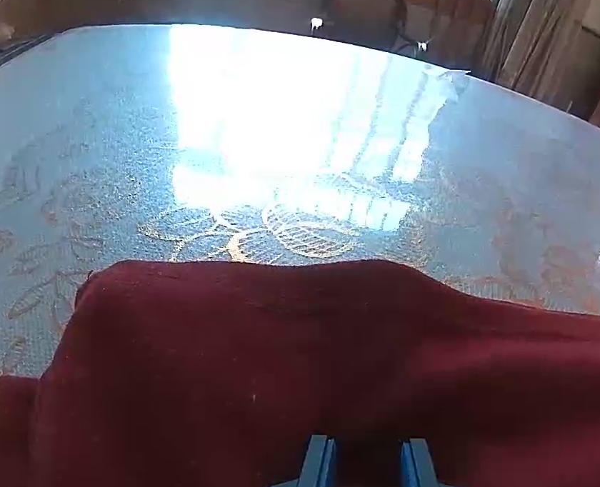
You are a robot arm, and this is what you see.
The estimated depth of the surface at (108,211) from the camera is 22.9 cm.
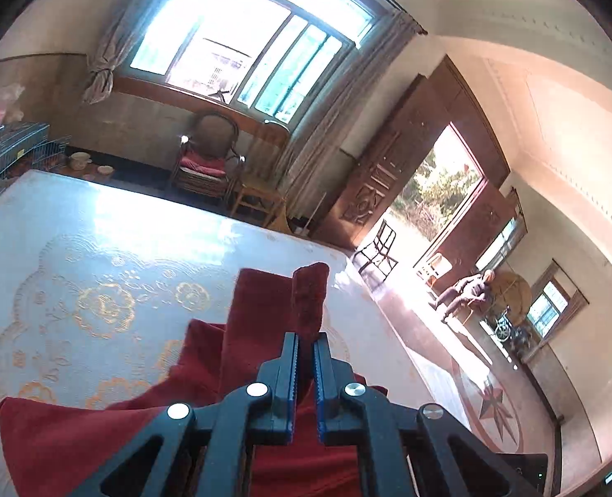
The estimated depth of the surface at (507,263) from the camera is 483.1 cm.
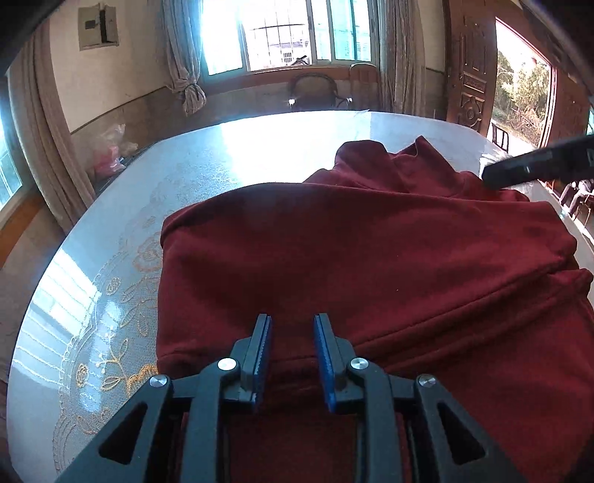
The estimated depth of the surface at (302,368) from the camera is 12.9 cm.
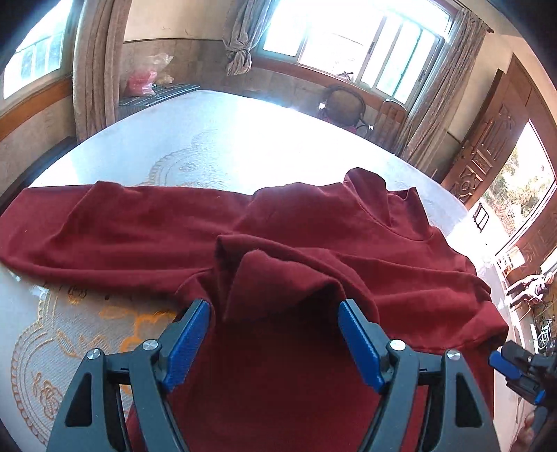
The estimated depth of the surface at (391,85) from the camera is 180.5 cm.
